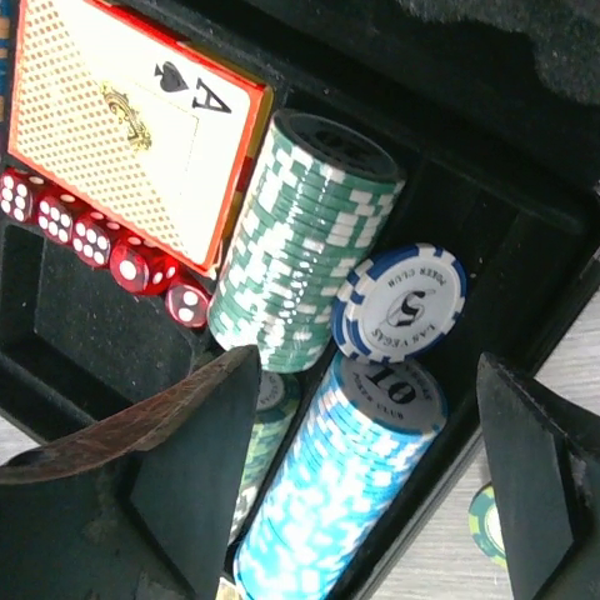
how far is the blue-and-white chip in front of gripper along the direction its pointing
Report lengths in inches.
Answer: 0.8 inches
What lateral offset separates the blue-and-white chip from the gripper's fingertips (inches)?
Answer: 0.4 inches right
